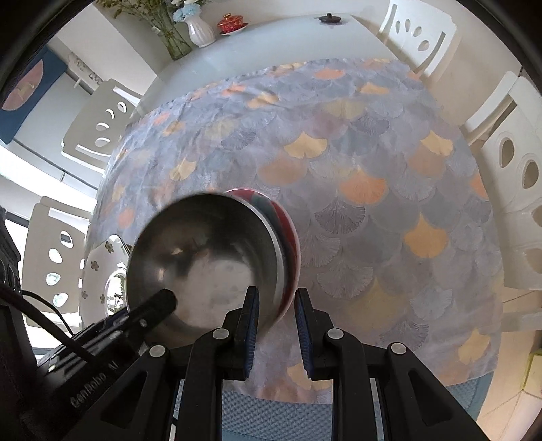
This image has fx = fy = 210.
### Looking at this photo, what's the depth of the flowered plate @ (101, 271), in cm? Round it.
26

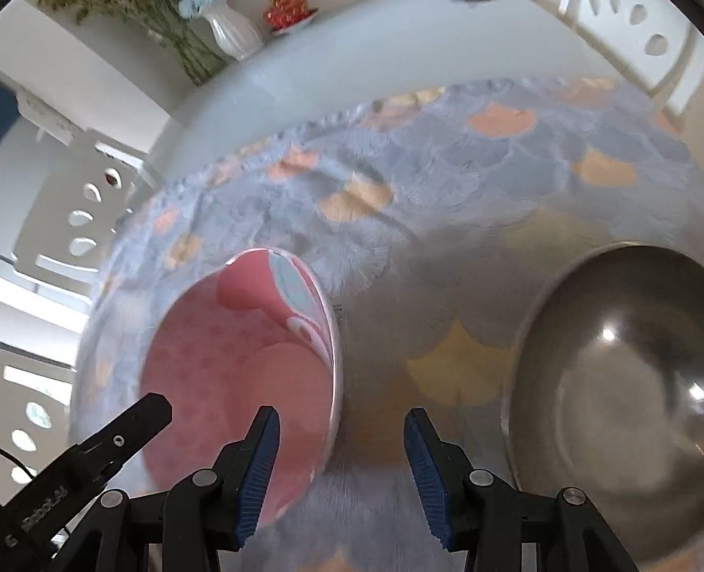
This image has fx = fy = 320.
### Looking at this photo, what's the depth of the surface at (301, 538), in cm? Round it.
14

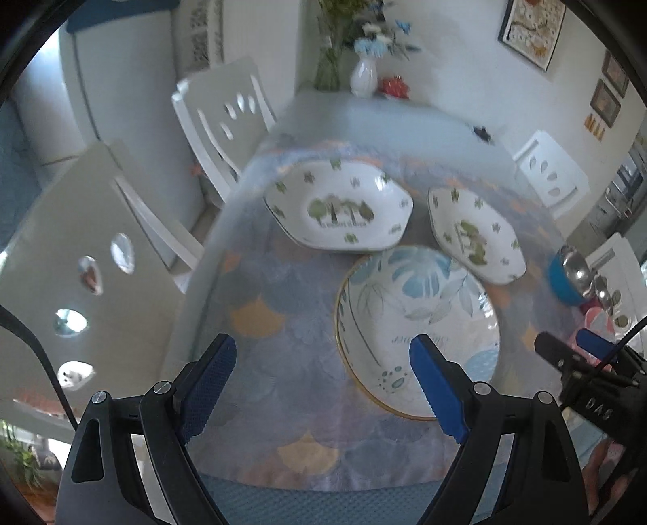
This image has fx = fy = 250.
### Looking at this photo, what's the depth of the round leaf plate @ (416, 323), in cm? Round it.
25

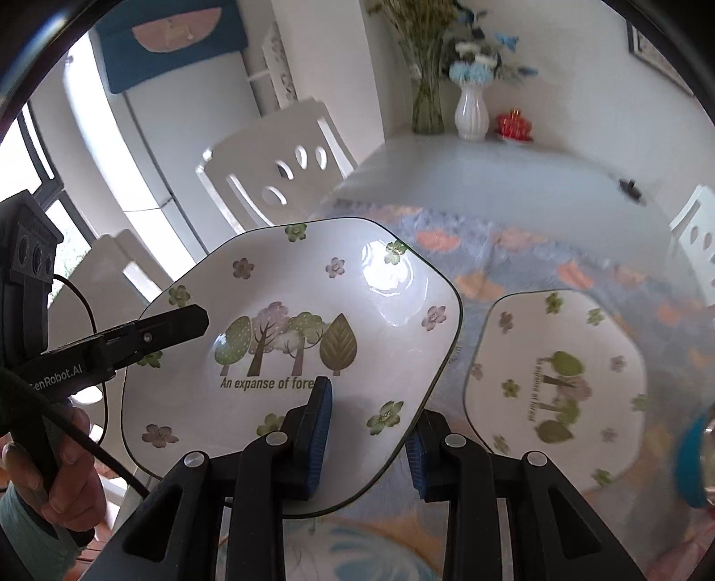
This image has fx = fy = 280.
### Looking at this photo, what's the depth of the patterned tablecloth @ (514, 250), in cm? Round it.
30

